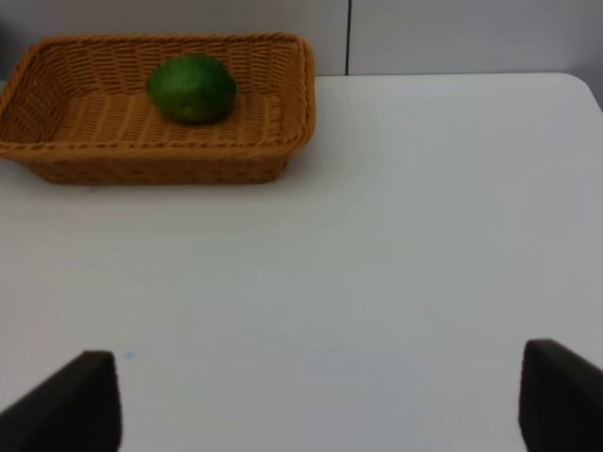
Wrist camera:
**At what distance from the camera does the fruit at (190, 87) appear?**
Roughly 578 millimetres.

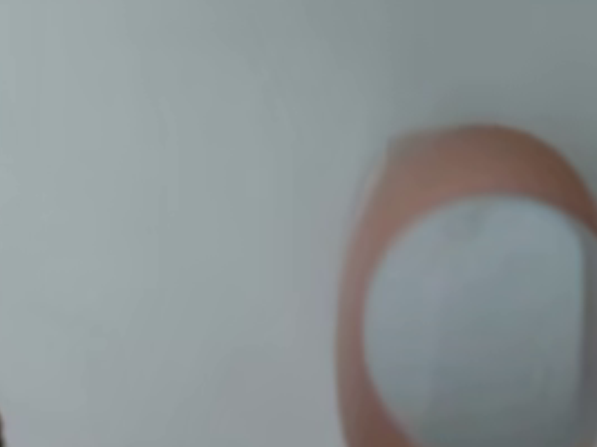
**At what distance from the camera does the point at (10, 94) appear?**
Roughly 253 millimetres.

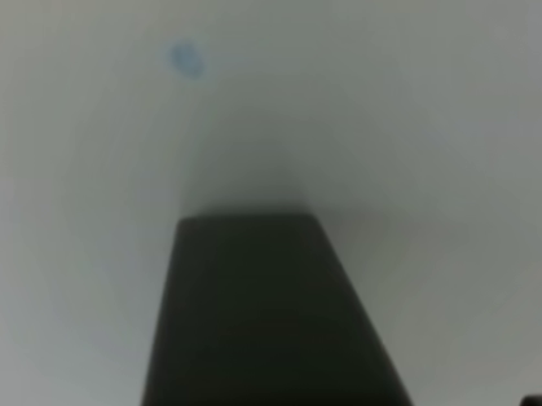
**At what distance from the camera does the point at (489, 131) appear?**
Roughly 210 millimetres.

